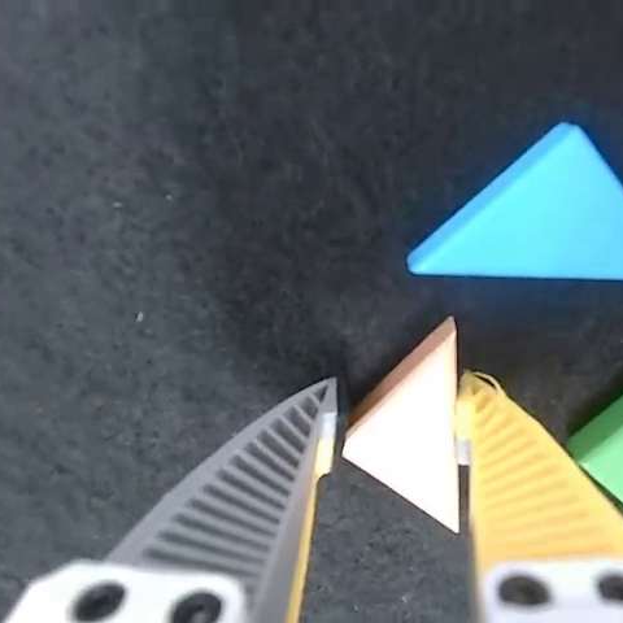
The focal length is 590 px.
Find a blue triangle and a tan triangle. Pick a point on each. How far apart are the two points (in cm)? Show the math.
Blue triangle: pixel (556, 217), depth: about 10.8 cm
Tan triangle: pixel (400, 438), depth: about 12.2 cm
Difference across the image: about 5.2 cm
Depth difference = 12.2 - 10.8 = 1.4 cm
Straight-line distance = sqrt(difference across the image^2 + depth difference^2) = sqrt(5.2^2 + 1.4^2) = 5.4 cm
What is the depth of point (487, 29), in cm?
9.4
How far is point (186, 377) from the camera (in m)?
0.112
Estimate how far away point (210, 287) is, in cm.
10.9
